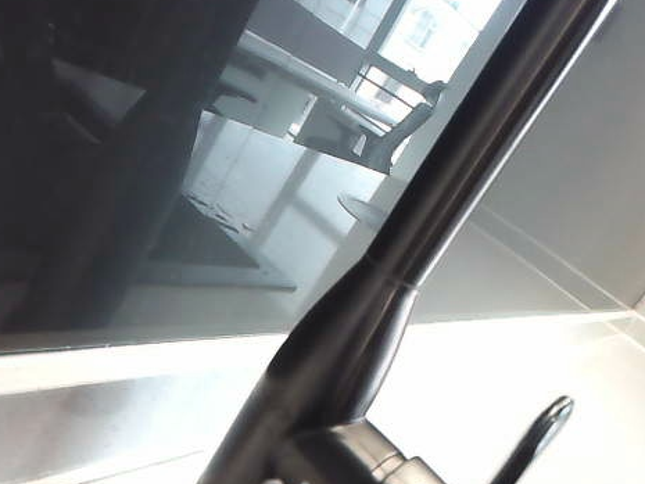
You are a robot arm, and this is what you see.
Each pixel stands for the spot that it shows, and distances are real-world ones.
Euclidean the spot at pixel (147, 119)–the spot at pixel (156, 314)	94 mm
the spot at pixel (147, 119) distance to camera	224 mm
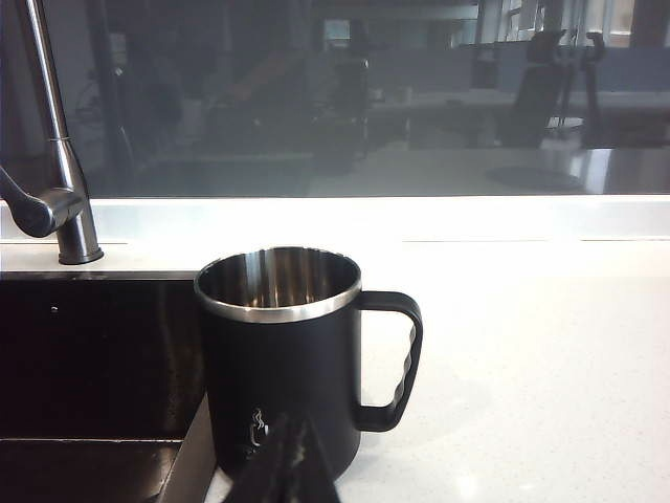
Euclidean the white table seen at (523, 356)–the mug seen at (282, 356)	233 mm
the white table seen at (523, 356) distance to camera	369 mm
